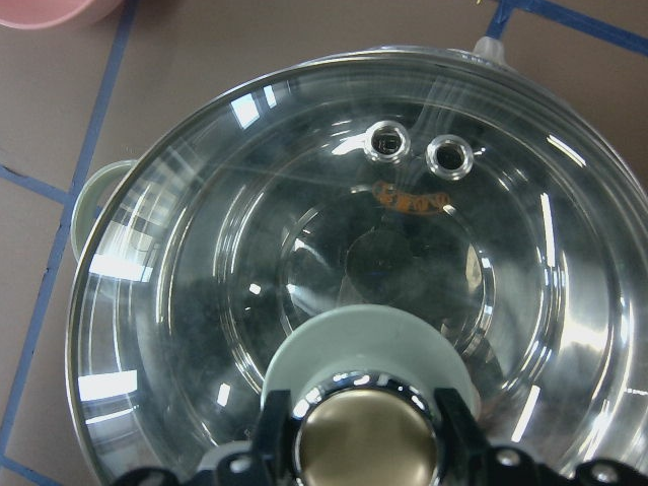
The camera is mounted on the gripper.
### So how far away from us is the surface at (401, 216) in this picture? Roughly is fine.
About 268mm.

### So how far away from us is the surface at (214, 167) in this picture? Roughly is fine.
About 211mm.

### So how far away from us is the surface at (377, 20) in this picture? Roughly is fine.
About 309mm.

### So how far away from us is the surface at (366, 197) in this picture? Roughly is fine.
About 267mm.

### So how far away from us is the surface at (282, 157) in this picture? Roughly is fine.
About 238mm.

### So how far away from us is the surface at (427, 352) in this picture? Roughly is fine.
About 155mm.

